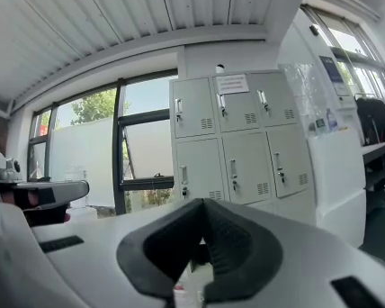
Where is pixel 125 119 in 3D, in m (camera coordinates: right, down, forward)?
(-0.878, -0.417, 1.647)

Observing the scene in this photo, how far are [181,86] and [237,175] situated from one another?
0.696 meters

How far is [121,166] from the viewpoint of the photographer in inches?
64.56

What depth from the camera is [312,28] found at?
3.719 feet

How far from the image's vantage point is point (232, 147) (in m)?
0.797

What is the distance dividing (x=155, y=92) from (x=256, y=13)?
1704 millimetres

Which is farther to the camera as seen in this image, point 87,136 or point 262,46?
point 87,136

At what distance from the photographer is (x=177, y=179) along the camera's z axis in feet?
2.699

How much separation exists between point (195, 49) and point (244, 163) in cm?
148.3

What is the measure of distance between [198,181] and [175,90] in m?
0.623

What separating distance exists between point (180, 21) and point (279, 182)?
6.426 feet

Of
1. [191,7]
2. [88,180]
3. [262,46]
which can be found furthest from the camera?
[88,180]

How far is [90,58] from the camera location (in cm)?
142.2

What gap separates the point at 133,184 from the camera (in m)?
1.574

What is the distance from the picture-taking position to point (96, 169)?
1712mm

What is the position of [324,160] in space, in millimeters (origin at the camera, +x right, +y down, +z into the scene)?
(852, 71, 666)

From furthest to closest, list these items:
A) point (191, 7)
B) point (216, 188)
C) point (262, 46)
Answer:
point (262, 46) > point (191, 7) > point (216, 188)

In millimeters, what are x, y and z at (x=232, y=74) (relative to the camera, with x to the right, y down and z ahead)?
(282, -563, 834)

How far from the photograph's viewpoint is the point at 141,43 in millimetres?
1331

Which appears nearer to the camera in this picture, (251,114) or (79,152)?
(251,114)

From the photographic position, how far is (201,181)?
0.804 meters

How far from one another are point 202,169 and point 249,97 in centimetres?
56.1

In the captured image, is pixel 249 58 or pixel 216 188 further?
pixel 249 58
